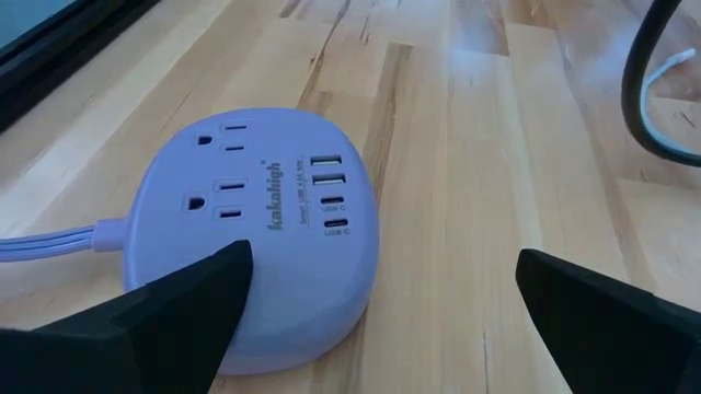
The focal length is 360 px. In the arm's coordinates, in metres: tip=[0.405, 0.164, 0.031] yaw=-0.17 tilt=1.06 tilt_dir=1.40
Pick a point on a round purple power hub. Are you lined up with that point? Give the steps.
Round purple power hub: at (264, 246)
Where the gripper would land if it went straight down: (379, 308)
Gap right in the image: about -0.039 m
Gap up in the image: about 0.008 m
Image right, in the arm's axes = (cos(yaw), sin(yaw)) = (cos(-0.17), sin(-0.17)) = (0.986, -0.169)
Image up, in the arm's axes = (-sin(yaw), cos(yaw)) = (0.169, 0.986)
Move = gap right * image right + gap up * image up = -0.039 * (0.986, -0.169) + 0.008 * (0.169, 0.986) = (-0.037, 0.014) m
New position = tip + move = (0.405, 0.164) + (-0.037, 0.014) = (0.368, 0.178) m
Distance to move = sqrt((-0.037)^2 + 0.014^2) = 0.040 m
Lined up (within 0.02 m)? 0.040 >= 0.02, so no
